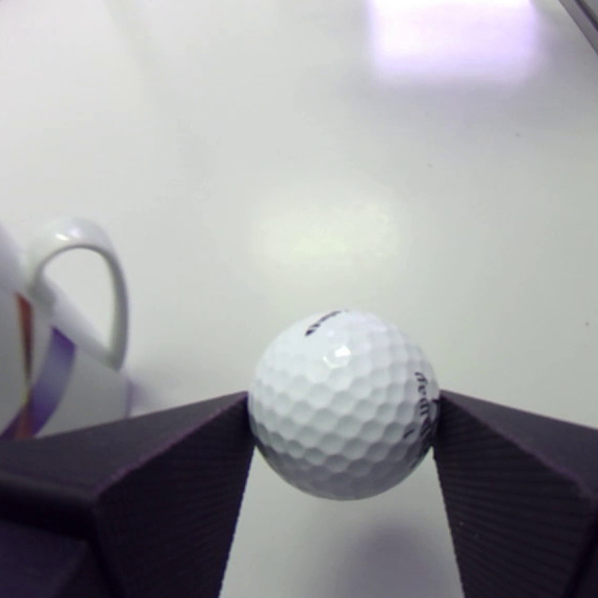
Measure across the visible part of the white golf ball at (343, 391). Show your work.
Actual size: about 5.2 cm
Opposite edges: (341, 309), (346, 500)
Apparent size = sqrt((346 - 341)^2 + (500 - 309)^2) = 191 px
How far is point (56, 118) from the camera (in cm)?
30.4
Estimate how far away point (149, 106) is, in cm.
28.7
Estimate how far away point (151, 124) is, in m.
0.276
